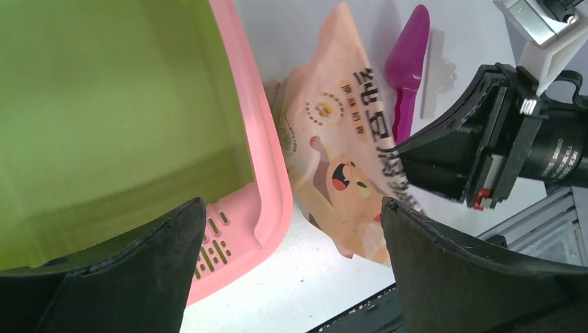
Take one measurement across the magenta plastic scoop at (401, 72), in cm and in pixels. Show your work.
Actual span ≈ 5.1 cm
Opposite edges: (384, 69), (421, 76)
Apparent span = √((421 − 384)² + (76 − 69)²) = 38 px
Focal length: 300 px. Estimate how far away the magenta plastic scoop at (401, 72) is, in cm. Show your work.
Distance = focal length × actual span ÷ apparent span = 300 × 5.1 ÷ 38 = 40.3 cm
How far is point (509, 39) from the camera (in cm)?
54.6
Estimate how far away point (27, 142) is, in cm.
30.6
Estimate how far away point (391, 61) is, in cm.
41.7
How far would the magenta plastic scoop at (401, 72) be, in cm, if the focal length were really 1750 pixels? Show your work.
Distance = focal length × actual span ÷ apparent span = 1750 × 5.1 ÷ 38 = 234.9 cm
